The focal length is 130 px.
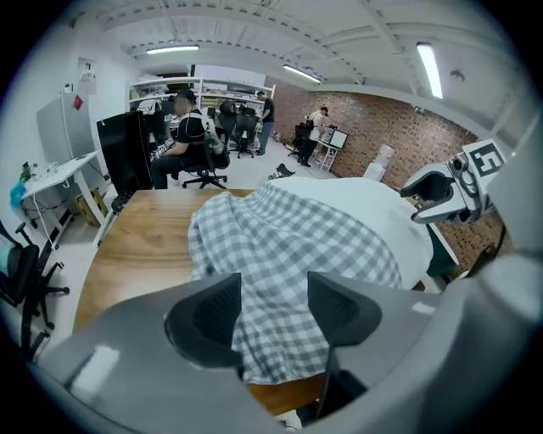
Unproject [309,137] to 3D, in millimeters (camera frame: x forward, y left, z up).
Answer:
(2869, -917, 1854)

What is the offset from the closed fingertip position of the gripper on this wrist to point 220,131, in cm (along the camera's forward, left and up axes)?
(110.5, 58.0, 93.5)

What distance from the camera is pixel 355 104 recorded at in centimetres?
232.4

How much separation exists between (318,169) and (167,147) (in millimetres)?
3234

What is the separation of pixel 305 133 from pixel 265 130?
1041mm

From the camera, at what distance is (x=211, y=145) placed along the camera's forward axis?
115.0 cm

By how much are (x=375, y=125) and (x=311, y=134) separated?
5.108 ft

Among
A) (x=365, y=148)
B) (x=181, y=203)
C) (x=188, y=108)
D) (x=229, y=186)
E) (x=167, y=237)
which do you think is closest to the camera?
(x=167, y=237)

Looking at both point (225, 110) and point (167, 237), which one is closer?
point (167, 237)

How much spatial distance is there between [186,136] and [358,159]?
3.381m

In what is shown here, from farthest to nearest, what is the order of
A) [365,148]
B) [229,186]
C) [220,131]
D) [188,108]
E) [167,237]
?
1. [365,148]
2. [229,186]
3. [220,131]
4. [188,108]
5. [167,237]

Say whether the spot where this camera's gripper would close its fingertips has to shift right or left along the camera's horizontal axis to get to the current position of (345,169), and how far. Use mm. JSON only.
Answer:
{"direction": "right", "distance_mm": 1865}

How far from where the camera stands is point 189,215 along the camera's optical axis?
317 millimetres

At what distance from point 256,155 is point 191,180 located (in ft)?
6.164

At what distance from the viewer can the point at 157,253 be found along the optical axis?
21.3 cm

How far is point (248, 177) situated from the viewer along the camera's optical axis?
6.661 feet

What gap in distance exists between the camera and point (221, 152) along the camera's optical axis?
127.0 centimetres

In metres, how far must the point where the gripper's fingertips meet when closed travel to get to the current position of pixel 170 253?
0.256

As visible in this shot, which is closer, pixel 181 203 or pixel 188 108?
pixel 181 203

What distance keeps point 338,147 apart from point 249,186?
255.0 cm

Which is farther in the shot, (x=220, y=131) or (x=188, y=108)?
(x=220, y=131)

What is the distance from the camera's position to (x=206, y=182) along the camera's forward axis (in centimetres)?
149.1

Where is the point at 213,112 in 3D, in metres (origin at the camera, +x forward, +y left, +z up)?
(0.949, 0.547, 0.929)

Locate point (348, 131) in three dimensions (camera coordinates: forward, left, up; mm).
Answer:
(2682, -1940, 2058)

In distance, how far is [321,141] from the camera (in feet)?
9.758

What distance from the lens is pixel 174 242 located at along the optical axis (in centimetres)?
24.5
